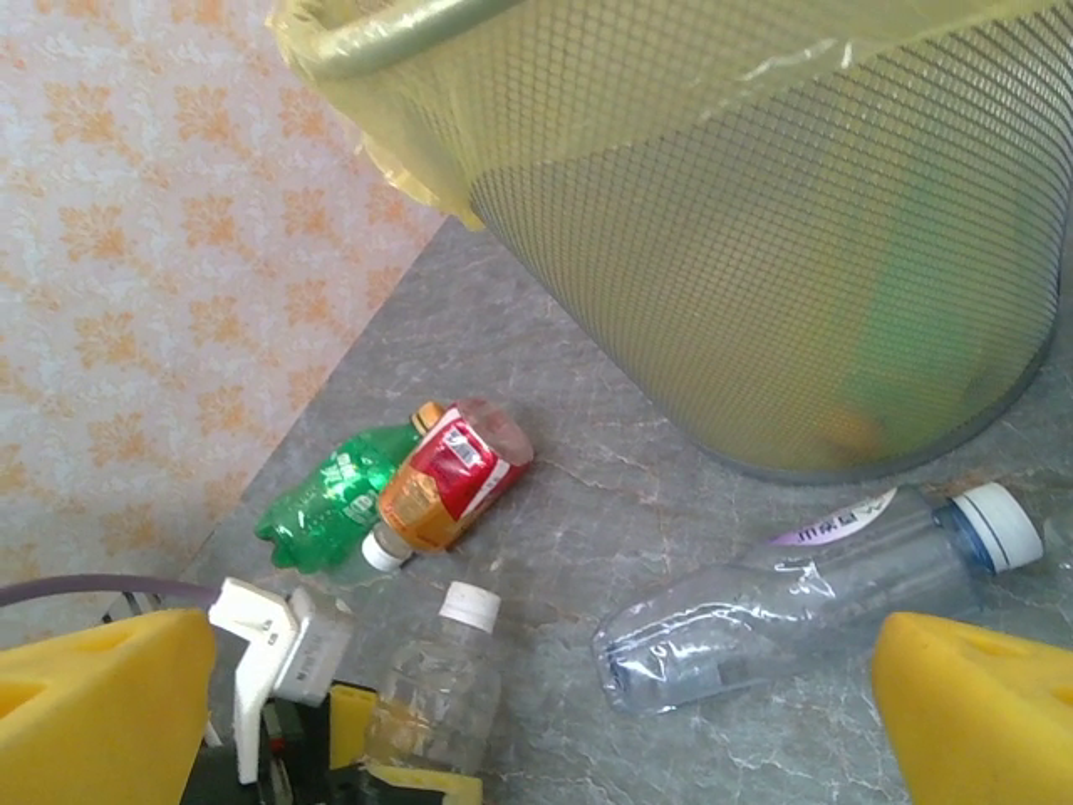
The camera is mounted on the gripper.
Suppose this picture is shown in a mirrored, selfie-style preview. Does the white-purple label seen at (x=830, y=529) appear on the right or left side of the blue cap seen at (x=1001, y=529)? right
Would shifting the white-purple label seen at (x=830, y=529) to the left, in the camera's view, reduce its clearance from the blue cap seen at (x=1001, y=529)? no
